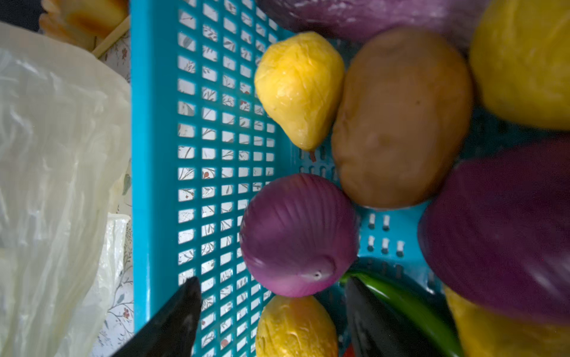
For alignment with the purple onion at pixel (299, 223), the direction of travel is right.
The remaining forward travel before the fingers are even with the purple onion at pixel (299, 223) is 2.2 cm.
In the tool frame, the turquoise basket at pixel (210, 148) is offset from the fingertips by 3.6 cm left, 4.7 cm up and 5.1 cm forward.
